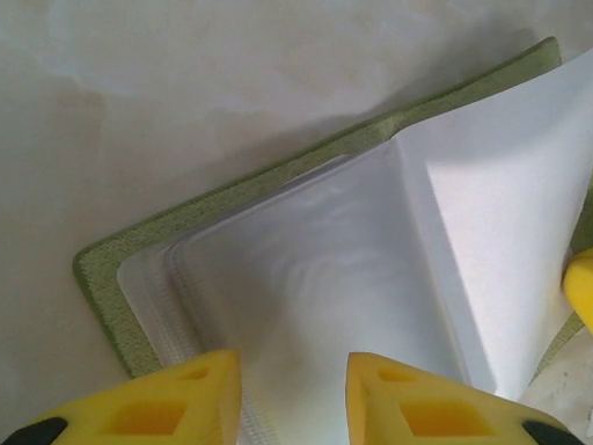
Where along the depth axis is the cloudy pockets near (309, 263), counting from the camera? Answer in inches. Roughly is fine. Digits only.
4
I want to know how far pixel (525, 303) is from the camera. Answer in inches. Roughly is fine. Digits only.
6
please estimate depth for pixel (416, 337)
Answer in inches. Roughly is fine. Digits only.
5
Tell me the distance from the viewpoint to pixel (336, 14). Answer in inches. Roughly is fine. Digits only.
5
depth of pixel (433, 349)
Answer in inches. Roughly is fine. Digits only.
5
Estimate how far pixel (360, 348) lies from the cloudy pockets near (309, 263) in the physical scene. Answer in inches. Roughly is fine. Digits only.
1
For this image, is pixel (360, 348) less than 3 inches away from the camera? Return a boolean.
false
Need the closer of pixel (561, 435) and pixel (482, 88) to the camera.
pixel (561, 435)
